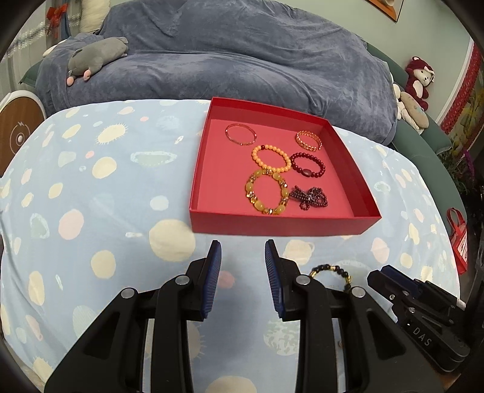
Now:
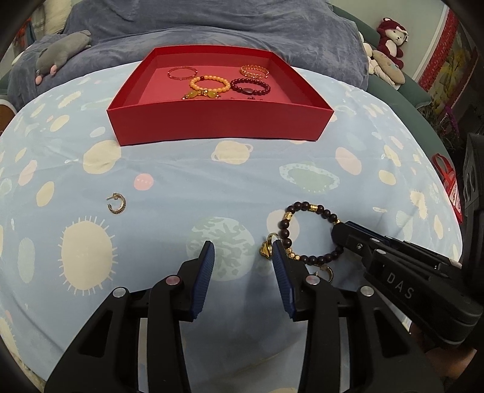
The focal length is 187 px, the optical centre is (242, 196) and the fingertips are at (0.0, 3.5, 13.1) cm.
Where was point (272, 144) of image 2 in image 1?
[328, 241]
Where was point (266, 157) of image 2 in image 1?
[323, 256]
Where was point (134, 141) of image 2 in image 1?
[208, 231]
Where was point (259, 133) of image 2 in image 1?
[321, 233]
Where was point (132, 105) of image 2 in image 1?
[212, 211]
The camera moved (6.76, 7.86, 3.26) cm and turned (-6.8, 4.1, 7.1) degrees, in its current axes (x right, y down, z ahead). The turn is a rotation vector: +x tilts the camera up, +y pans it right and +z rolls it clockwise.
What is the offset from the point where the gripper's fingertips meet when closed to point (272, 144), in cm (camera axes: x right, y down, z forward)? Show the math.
Match in image 1: (328, 241)
Lens distortion: too large to triangulate
Depth ≈ 20.2 cm
Right of the camera ≈ 3.4 cm
Down from the camera ≈ -5.9 cm
Offset = (right, down, depth) − fingertips = (3.4, -5.9, 20.2) − (0.0, 3.5, 13.1) = (3.4, -9.4, 7.1) cm
Between the fingers? no
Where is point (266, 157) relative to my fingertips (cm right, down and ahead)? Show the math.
Match in image 1: (323, 256)
Lens distortion: too large to triangulate
Depth ≈ 18.9 cm
Right of the camera = (x − centre x) × depth ÷ focal length = (266 − 242) × 18.9 ÷ 187 = 2.4 cm
Down from the camera = (y − centre y) × depth ÷ focal length = (157 − 196) × 18.9 ÷ 187 = -3.9 cm
Offset = (right, down, depth) − fingertips = (2.4, -3.9, 18.9) − (0.0, 3.5, 13.1) = (2.4, -7.4, 5.8) cm
Between the fingers? no
